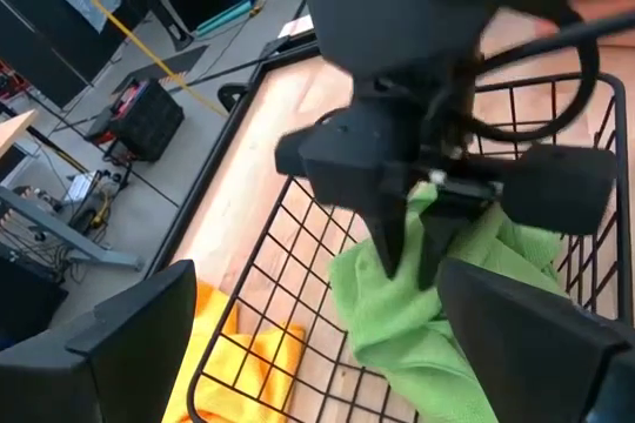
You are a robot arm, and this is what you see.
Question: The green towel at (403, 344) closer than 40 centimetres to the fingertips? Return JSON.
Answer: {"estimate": true}

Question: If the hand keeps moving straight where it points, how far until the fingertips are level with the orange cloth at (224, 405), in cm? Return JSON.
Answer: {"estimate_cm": 17.7}

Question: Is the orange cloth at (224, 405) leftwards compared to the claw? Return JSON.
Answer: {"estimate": true}

